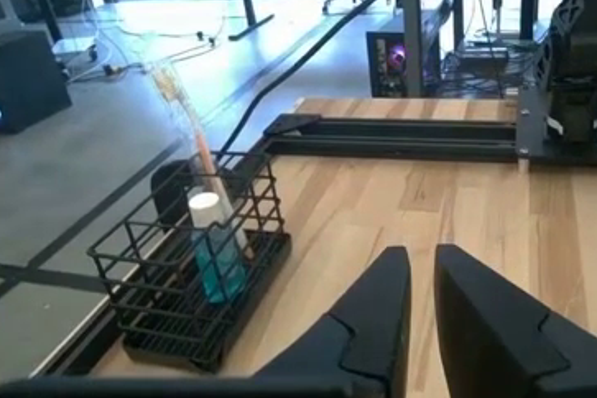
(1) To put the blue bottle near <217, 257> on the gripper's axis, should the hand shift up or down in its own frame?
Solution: down
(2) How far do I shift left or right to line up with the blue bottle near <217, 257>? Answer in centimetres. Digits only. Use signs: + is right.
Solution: -12.9
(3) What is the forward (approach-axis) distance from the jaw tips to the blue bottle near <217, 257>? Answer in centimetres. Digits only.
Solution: 25.1
